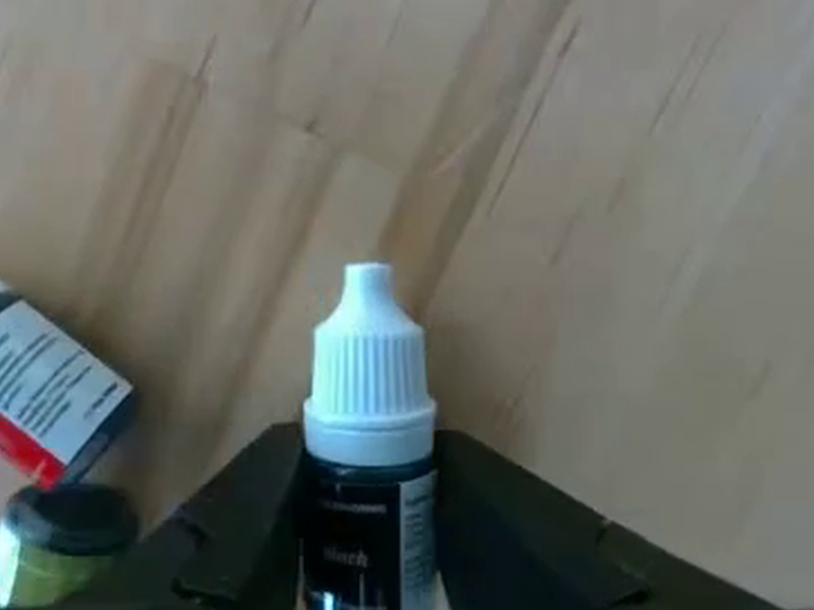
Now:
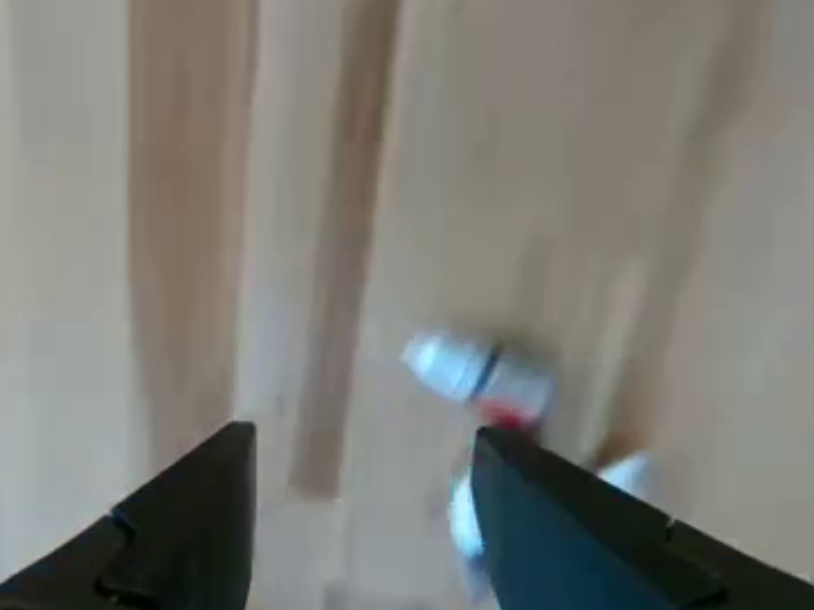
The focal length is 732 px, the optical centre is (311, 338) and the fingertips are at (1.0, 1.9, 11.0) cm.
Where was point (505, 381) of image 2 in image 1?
[17, 362]
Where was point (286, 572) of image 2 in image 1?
out of view
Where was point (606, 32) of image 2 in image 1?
out of view
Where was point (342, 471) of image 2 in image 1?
out of view
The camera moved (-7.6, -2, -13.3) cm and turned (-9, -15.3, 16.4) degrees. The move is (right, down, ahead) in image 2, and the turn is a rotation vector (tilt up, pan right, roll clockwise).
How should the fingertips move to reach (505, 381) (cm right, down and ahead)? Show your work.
Match in image 1: (17, 362)
Lens distortion: small
Without the rotation = (17, 362) rotated by (9, 15.3, -16.4) degrees = (226, 300)
Disparity in x = 226 - 505 = -279 px
Pixels from centre = 226 - 311 = -85 px
Depth = (focal length * move right - pixels from centre * move ahead) / disparity = (732 * (-7.6) - (-85) * (-13.3)) / (-279) = (-5563.2 - 1130.5) / (-279) = -6693.7 / (-279) = 24.0 cm
Right of the camera = (x - centre x) * depth / focal length = (505 - 311) * 24.0 / 732 = 6.4 cm
Down from the camera = (y - centre y) * depth / focal length = (381 - 338) * 24.0 / 732 = 1.4 cm
From the fingertips = (right, down, depth) - fingertips = (6.4, 1.4, 24.0) - (1.0, 1.9, 11.0) = (5.4, -0.5, 13.0) cm
Would the fingertips close on that exact spot? no
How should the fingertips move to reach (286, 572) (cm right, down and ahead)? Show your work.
Match in image 1: out of view, so can't triangulate
Depth by eye: about 29.8 cm
Right of the camera = (x - centre x) * depth / focal length = (286 - 311) * 29.8 / 732 = -1.0 cm
Down from the camera = (y - centre y) * depth / focal length = (572 - 338) * 29.8 / 732 = 9.5 cm
From the fingertips = (right, down, depth) - fingertips = (-1.0, 9.5, 29.8) - (1.0, 1.9, 11.0) = (-2.0, 7.6, 18.8) cm
Would the fingertips close on that exact spot? no
